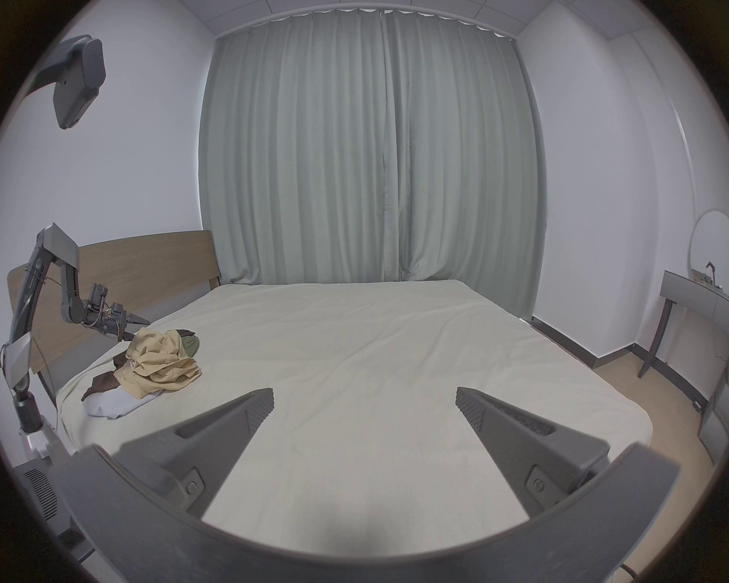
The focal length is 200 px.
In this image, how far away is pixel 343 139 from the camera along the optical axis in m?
1.165

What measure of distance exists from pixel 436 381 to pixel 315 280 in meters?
1.212

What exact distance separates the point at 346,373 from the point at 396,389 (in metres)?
0.143

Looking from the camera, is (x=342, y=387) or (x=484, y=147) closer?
(x=342, y=387)

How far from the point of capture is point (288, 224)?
1352 mm

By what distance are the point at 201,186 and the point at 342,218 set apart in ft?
3.930

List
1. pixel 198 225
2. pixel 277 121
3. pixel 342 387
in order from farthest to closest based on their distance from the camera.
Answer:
1. pixel 198 225
2. pixel 277 121
3. pixel 342 387

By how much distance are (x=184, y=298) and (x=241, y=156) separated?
111.7 cm

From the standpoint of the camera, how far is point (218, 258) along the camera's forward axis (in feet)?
4.425

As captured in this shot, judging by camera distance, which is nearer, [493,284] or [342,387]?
[342,387]

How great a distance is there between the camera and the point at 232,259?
1.380 meters

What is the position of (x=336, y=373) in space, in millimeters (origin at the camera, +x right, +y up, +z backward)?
(-76, -224, -517)

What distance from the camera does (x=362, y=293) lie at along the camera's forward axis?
1212mm

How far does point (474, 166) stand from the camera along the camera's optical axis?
1.166 meters

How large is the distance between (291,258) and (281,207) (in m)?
0.387

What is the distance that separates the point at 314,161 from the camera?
1.204 metres

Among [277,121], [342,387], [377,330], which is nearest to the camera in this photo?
[342,387]

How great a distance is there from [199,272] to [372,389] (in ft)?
4.953

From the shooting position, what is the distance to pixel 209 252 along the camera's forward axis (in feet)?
4.274

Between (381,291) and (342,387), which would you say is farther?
(381,291)

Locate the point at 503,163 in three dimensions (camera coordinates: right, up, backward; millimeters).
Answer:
(1056, 974, -1130)

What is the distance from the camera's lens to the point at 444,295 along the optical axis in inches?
44.89

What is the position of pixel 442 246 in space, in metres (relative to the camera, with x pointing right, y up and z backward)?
(0.577, 0.329, -1.362)
